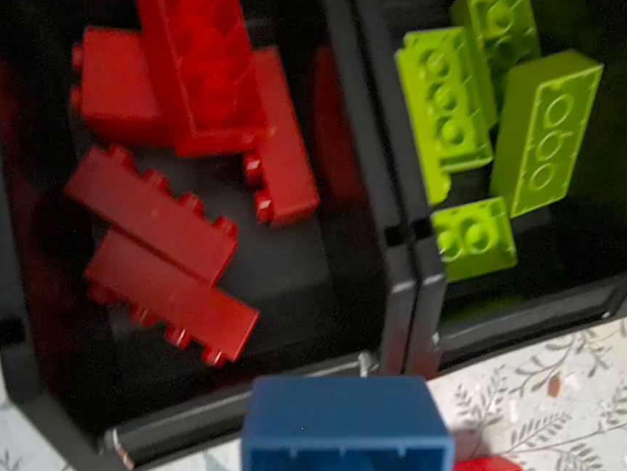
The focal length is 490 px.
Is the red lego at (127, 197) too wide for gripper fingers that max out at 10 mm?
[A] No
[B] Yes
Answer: B
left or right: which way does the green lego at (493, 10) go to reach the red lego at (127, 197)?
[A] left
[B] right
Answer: A
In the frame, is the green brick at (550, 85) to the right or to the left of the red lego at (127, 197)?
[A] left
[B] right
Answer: B
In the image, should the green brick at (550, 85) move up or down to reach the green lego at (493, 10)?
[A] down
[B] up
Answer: B
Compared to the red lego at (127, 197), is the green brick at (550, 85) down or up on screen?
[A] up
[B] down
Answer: A
